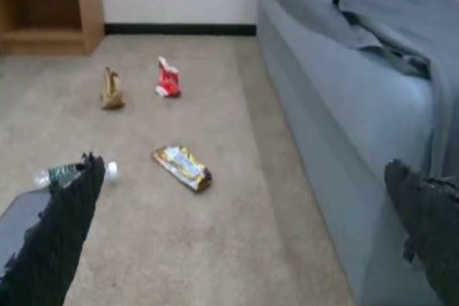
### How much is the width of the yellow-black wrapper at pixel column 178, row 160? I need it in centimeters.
7.1

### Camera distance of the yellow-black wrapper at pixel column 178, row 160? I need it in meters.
0.861

